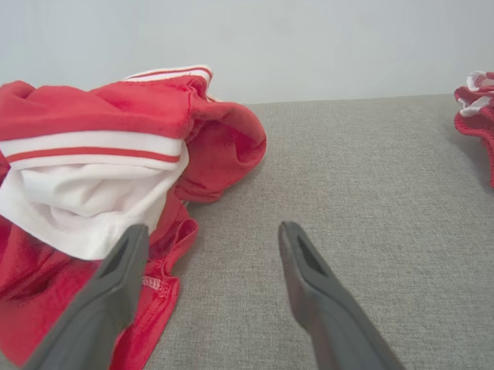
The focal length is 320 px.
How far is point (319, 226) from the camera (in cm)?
22.5
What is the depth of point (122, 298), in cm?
8.4
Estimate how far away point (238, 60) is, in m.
0.54
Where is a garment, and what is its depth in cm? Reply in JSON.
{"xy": [122, 150], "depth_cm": 16.4}
